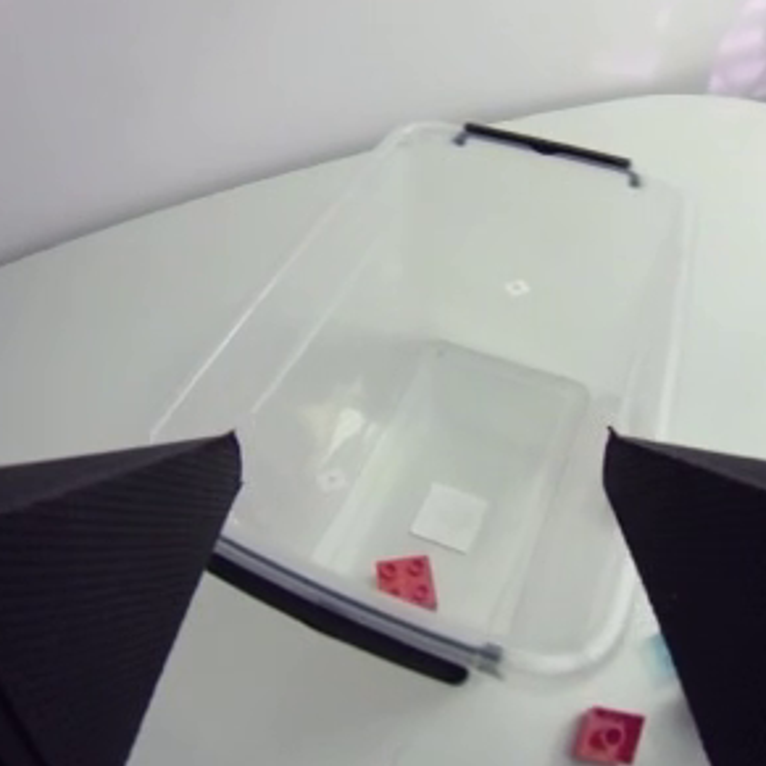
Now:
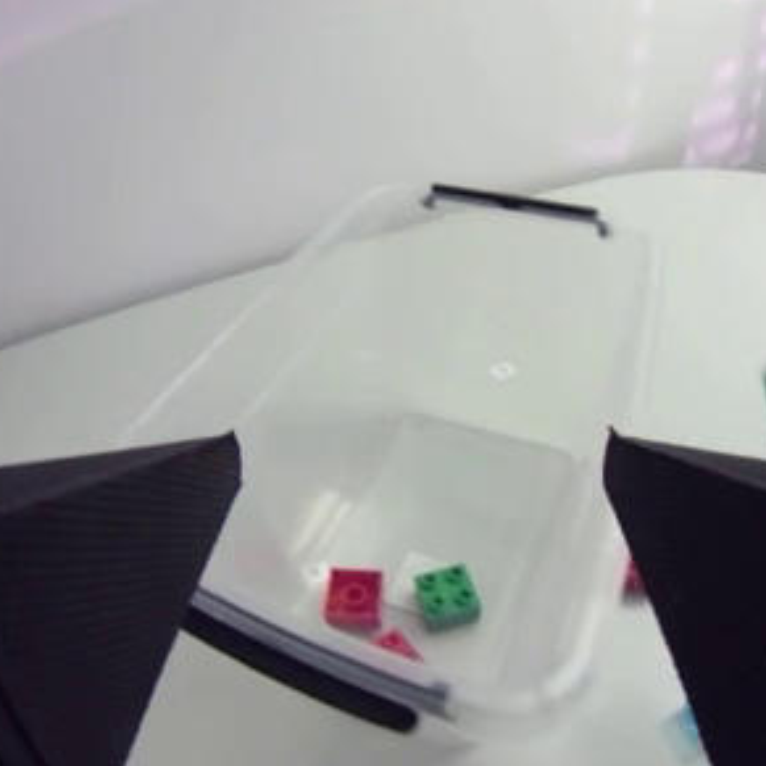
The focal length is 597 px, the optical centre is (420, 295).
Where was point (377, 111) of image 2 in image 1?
[406, 28]
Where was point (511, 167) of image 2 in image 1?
[538, 86]
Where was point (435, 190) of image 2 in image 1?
[468, 130]
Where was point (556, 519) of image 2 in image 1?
[569, 451]
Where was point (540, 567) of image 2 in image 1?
[552, 497]
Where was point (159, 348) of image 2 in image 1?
[184, 265]
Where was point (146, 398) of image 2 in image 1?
[173, 318]
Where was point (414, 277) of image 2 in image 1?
[444, 210]
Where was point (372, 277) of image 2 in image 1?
[404, 211]
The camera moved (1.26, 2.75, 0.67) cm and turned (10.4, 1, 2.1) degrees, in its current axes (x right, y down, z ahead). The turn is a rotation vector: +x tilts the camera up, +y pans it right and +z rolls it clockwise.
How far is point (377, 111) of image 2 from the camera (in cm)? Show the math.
In image 1: (406, 28)
Lens distortion: too large to triangulate
Estimated depth ≈ 63.4 cm
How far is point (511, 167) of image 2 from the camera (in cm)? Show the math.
In image 1: (538, 86)
Lens distortion: too large to triangulate
Estimated depth ≈ 75.7 cm
